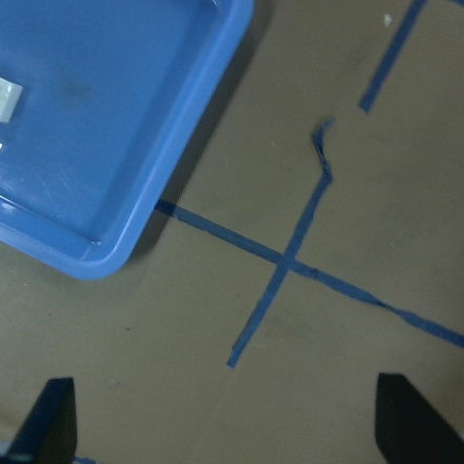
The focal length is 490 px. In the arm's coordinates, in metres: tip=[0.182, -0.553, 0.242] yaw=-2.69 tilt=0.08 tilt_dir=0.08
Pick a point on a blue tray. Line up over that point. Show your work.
Blue tray: at (116, 43)
Going straight down, the gripper lands at: (223, 259)
Error right in the image ≈ -0.082 m
Error up in the image ≈ 0.175 m
Image right, in the arm's axes = (cos(yaw), sin(yaw)) = (cos(-2.69), sin(-2.69)) = (-0.900, -0.436)
Image up, in the arm's axes = (-sin(yaw), cos(yaw)) = (0.436, -0.900)
Move = error right * image right + error up * image up = -0.082 * (-0.900, -0.436) + 0.175 * (0.436, -0.900) = (0.150, -0.122) m
Goal = tip + move = (0.182, -0.553) + (0.150, -0.122) = (0.332, -0.675) m
Length of the move = sqrt(0.150^2 + (-0.122)^2) = 0.193 m
Lined up before moving (within 0.02 m)? 0.193 >= 0.02, so no
